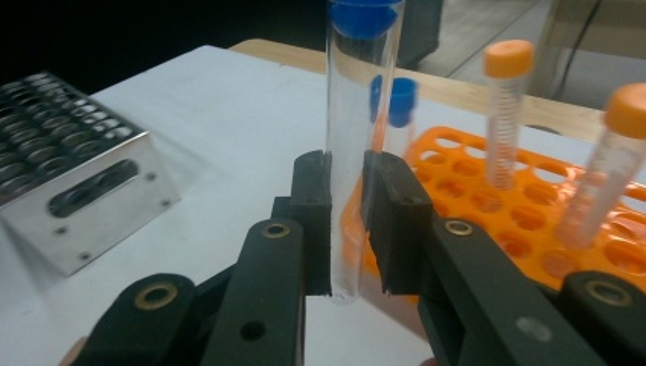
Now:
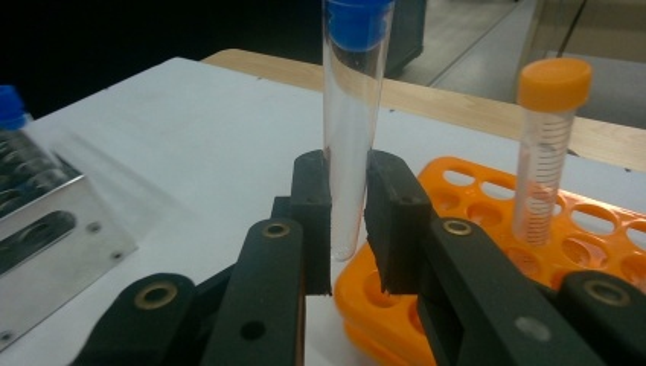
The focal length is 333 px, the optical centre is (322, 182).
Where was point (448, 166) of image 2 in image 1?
[440, 134]
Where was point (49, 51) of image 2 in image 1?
[90, 38]
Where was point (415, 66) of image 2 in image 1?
[429, 61]
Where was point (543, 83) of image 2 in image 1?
[498, 57]
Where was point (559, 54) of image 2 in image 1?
[574, 51]
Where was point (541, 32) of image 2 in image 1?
[556, 29]
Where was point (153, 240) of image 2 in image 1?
[193, 193]
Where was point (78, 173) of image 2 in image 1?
[142, 130]
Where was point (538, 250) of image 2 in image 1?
[504, 194]
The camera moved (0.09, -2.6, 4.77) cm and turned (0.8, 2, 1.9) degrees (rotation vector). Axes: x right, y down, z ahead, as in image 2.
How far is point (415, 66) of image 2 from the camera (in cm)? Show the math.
Same point in image 1: (429, 61)
Lens distortion: small
Without the rotation = (429, 61) rotated by (-0.8, -2, -1.9) degrees = (412, 64)
Parallax in x = 412 - 415 = -3 px, too small to triangulate
Depth ~ 198.2 cm
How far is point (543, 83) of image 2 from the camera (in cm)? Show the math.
Same point in image 1: (498, 57)
Lens distortion: small
Without the rotation = (498, 57) rotated by (-0.8, -2, -1.9) degrees = (478, 59)
Parallax in x = 478 - 543 = -65 px
Pixels from centre = 478 - 322 = 156 px
Depth = (focal length * move right - pixels from centre * move ahead) / parallax = (333 * 0.09 - 156 * 4.77) / (-65) = (29.97 - 744.12) / (-65) = -714.15 / (-65) = 11.0 cm
